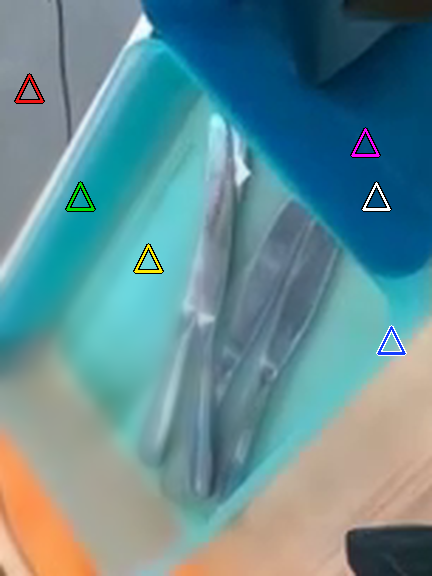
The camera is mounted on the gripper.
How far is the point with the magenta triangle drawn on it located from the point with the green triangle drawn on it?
About 16.3 cm

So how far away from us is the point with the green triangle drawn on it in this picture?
About 50.9 cm

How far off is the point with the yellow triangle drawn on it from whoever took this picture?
About 53.7 cm

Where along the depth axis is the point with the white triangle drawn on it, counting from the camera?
About 41.1 cm

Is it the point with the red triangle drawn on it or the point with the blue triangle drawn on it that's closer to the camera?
The point with the blue triangle drawn on it

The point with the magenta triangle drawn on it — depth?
About 43.5 cm

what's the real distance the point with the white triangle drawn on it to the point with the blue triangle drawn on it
About 6.5 cm

